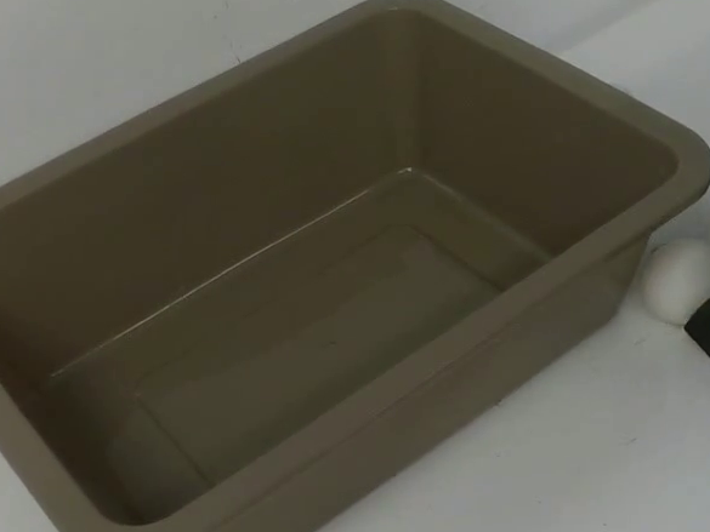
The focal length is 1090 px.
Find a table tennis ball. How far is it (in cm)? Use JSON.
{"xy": [686, 269], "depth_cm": 52.2}
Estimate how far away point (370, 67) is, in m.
0.580
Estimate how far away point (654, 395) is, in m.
0.509
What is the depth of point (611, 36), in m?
0.733
